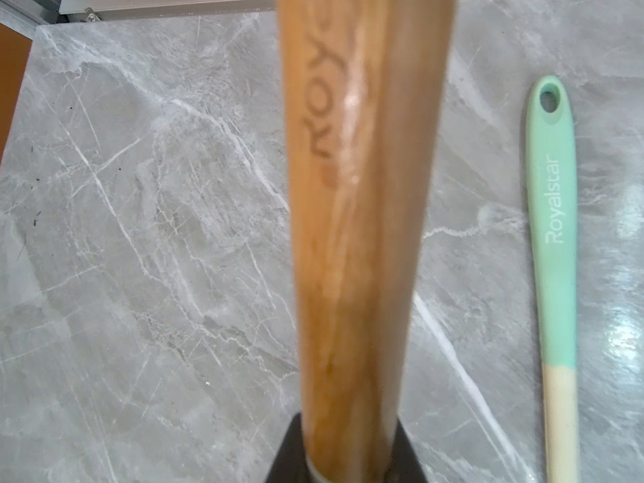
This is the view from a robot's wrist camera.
Report the depth value at the surface at [52, 177]. Use m.
0.285

Estimate how far from the lens the surface at [7, 153] is. Use m.
0.308

Please compute the straight-line distance between the surface at [7, 153] and the surface at [250, 28]. Use m.
0.217

How far from the surface at [534, 389] is the surface at [585, 42] (m)?
0.146

How far does the surface at [250, 28] lie from the point of view of this shot (m)?
0.233

What's the distance between the surface at [52, 177] and the surface at [174, 392] (m)?
0.173

Camera-to-surface at [534, 389] range (m)?
0.159

Tell me how far into the scene the surface at [2, 385] sits, measured from the camera. Use m.
0.280

